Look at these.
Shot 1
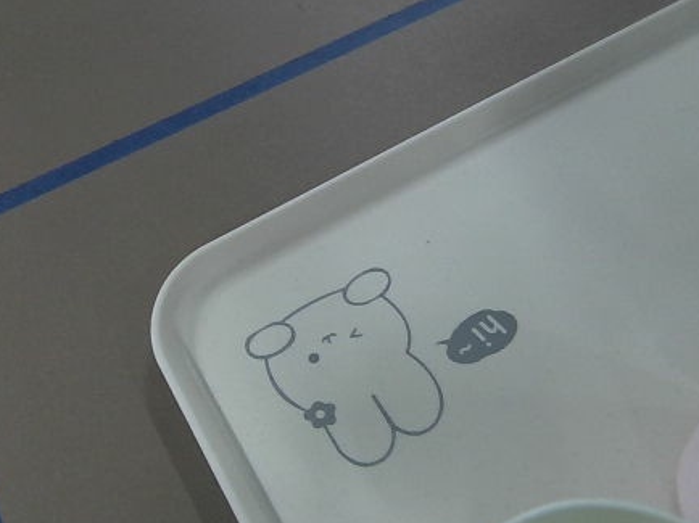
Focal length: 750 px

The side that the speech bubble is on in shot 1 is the right.
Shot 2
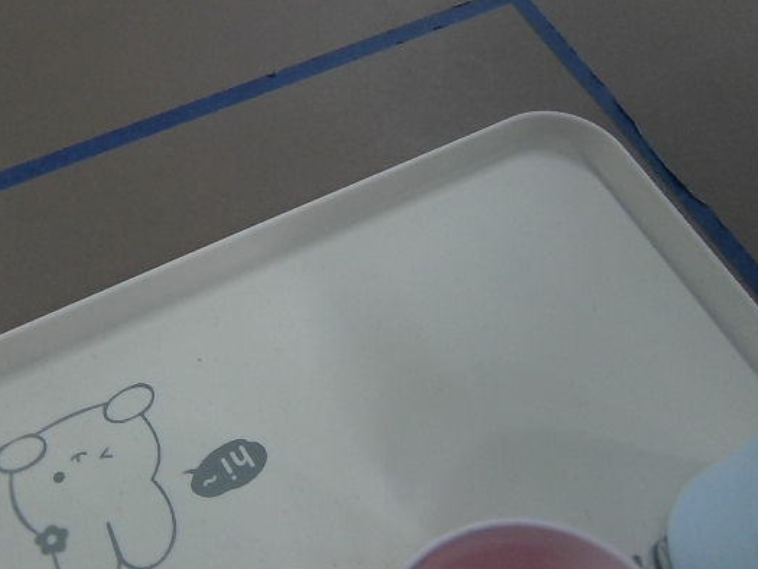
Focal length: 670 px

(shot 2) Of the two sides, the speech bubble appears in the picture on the left.
